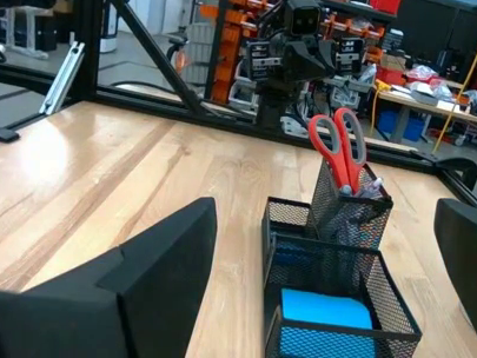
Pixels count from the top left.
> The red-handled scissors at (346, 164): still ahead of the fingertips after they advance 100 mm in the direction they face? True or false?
true
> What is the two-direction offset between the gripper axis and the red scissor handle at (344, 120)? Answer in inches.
2.1 right / 2.6 down
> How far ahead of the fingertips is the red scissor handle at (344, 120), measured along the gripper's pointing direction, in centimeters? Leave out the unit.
31.3
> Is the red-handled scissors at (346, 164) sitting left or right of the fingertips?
right
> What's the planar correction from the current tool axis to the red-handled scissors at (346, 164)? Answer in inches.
2.0 right / 3.9 down
